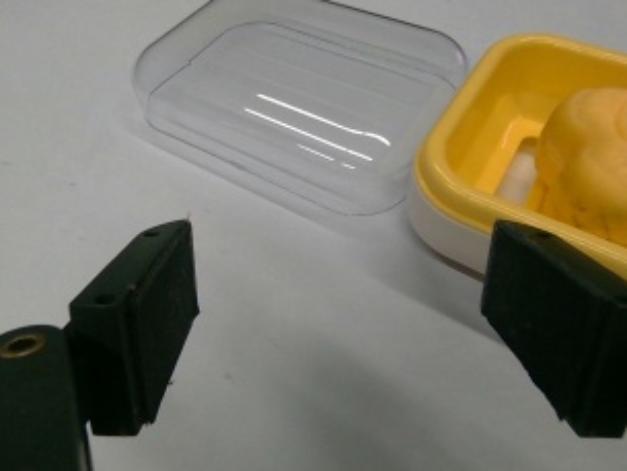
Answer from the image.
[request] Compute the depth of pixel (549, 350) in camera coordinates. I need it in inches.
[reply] About 3.1 inches.
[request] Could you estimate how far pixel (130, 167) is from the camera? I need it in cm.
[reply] About 18.5 centimetres.
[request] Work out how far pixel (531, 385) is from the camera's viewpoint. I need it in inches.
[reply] About 5.1 inches.
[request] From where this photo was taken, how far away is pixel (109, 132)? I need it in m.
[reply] About 0.197 metres.
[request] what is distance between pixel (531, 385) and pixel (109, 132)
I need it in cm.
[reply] About 19.0 centimetres.
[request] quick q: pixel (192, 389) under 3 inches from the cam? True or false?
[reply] False.
